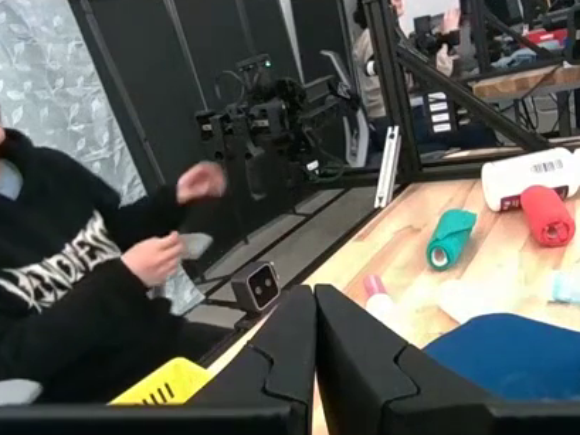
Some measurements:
To get to the green roll @ (457, 220) in this view, which way must the bottle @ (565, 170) slide, left or right?
left

If the gripper fingers can only open to 0.11 m, is the red bandage roll @ (549, 218) narrow enough to fit between them?
yes

With the red bandage roll @ (549, 218) as the reference, is the green roll @ (457, 220) to its left or right in the image?
left

